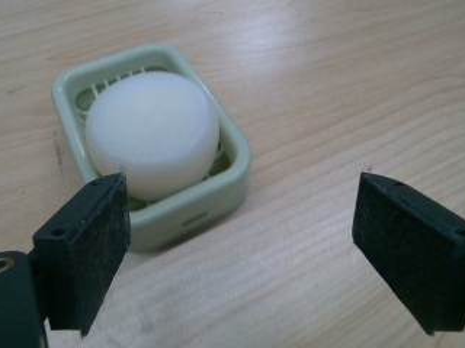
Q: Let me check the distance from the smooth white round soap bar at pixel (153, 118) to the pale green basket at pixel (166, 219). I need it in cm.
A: Roughly 4.9cm.
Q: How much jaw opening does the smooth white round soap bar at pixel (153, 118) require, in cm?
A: Roughly 6.4cm.
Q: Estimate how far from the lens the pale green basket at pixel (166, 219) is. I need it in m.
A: Roughly 0.151m.
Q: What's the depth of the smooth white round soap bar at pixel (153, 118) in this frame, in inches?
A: Roughly 5.9in.
